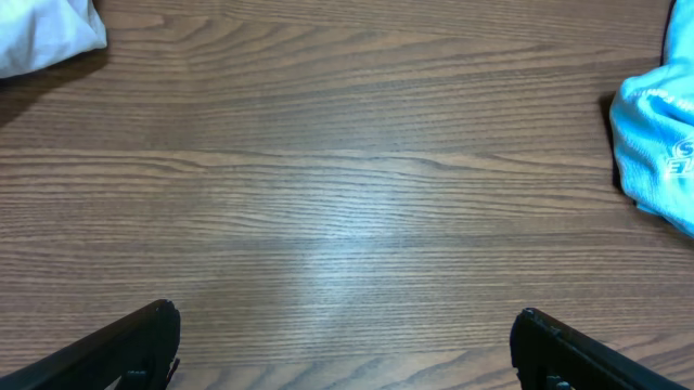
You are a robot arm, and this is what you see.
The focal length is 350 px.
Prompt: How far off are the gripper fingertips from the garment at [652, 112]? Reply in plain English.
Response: About 360 mm.

